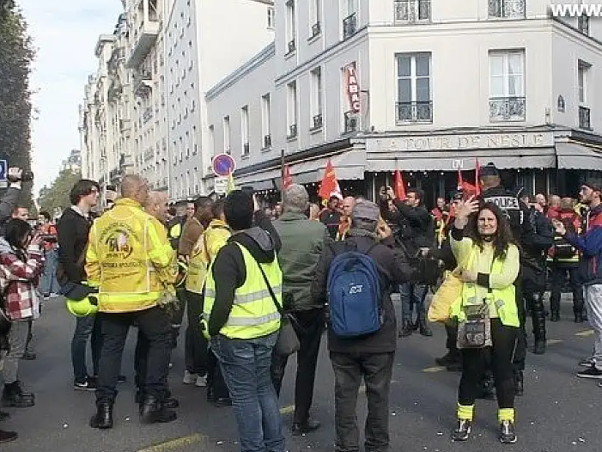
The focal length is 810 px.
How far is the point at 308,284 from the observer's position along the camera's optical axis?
19.8ft

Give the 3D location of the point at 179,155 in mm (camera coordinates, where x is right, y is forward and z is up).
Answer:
(-7314, 49559, 4295)

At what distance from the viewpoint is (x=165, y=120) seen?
5564 cm

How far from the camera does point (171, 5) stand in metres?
51.1

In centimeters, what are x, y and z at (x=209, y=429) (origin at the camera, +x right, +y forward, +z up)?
(-72, 641, -160)

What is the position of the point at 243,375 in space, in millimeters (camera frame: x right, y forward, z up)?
(-363, 5141, -946)

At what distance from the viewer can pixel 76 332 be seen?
8.28 m

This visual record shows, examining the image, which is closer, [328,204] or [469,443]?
[469,443]

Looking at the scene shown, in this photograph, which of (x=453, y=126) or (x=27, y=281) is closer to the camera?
(x=27, y=281)

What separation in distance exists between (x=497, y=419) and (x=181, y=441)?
96.0 inches

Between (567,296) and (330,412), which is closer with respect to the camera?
(330,412)

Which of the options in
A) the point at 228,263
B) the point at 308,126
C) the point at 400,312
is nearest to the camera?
the point at 228,263

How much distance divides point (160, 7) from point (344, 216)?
1972 inches

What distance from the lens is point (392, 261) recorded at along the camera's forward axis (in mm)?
5335

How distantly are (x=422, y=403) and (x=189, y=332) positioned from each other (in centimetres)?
233

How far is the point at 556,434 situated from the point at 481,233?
63.2 inches

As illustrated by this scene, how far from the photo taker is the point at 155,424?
21.7 ft

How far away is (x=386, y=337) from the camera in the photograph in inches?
205

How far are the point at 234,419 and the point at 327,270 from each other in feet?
6.03

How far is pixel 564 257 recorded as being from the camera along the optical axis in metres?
10.8

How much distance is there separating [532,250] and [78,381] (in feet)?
15.5

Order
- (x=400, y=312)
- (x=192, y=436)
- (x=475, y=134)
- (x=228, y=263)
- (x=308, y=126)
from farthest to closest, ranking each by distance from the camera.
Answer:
(x=308, y=126), (x=475, y=134), (x=400, y=312), (x=192, y=436), (x=228, y=263)

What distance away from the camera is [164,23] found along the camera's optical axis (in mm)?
54895
